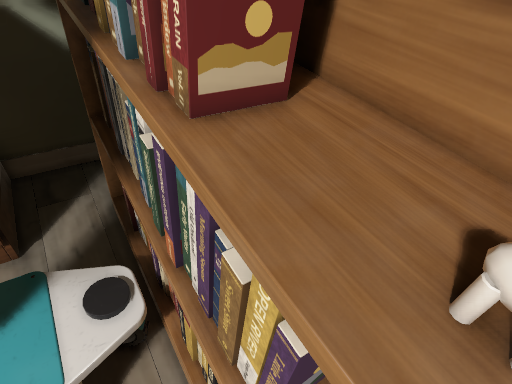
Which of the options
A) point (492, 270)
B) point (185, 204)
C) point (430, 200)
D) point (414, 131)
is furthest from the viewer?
point (185, 204)

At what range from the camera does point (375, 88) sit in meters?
0.393

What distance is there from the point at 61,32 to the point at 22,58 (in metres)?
0.158

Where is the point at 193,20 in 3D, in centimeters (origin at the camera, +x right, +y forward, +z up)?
(-5.4, 26.7, 14.9)

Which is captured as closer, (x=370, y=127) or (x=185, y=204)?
(x=370, y=127)

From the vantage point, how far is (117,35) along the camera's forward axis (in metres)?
0.431

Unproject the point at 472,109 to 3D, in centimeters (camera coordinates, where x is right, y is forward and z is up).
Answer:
(21.8, 30.9, 8.3)

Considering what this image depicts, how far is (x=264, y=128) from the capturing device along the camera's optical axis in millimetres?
329

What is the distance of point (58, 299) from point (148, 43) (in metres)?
0.627

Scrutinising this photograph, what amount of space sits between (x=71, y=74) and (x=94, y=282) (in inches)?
33.36

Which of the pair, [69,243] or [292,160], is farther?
[69,243]

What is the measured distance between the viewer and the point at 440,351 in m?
0.167

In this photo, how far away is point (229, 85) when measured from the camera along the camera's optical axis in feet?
1.073

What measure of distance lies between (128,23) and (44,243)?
3.072 ft

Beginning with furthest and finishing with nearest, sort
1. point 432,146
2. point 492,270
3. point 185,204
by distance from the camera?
point 185,204 → point 432,146 → point 492,270

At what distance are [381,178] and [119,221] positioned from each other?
3.551ft

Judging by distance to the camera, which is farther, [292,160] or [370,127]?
[370,127]

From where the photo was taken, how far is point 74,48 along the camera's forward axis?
80.5 cm

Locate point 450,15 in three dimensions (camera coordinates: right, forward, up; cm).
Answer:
(19.0, 30.1, 17.3)

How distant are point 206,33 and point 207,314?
409mm

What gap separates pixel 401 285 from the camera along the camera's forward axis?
19.7 cm

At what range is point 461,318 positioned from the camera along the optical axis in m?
0.179

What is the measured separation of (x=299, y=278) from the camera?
19.3 centimetres
